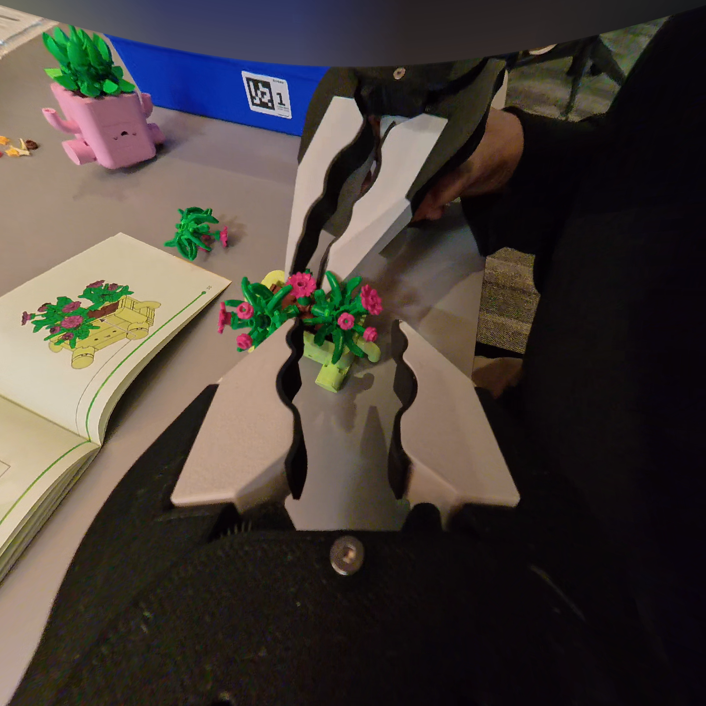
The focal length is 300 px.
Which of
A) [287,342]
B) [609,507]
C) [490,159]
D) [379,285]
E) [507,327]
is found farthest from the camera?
[507,327]

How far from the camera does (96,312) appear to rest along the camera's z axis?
0.19 m

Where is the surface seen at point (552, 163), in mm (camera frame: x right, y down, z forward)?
(133, -127, 198)

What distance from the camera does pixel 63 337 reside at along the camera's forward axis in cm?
17.6

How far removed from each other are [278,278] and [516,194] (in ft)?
0.60

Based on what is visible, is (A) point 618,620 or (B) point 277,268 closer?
(A) point 618,620

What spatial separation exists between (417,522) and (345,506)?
0.12 m

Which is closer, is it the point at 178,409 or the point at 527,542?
the point at 527,542

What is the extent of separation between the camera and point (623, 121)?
162mm

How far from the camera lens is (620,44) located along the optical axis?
1847 mm

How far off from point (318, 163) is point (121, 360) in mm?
157

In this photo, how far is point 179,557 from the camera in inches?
2.09

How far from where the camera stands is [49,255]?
0.22m

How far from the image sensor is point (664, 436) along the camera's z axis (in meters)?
0.13

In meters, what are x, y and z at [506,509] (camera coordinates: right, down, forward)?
(0.032, 0.032, 0.061)

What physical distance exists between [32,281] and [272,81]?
0.24 m

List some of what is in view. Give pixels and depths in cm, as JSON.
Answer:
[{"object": "blue bin", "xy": [198, 84], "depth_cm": 26.7}, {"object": "yellow-green lego pot", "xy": [329, 353], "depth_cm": 16.4}, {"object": "open instruction booklet", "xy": [114, 324], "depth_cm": 18.5}]

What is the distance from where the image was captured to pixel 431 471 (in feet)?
0.22
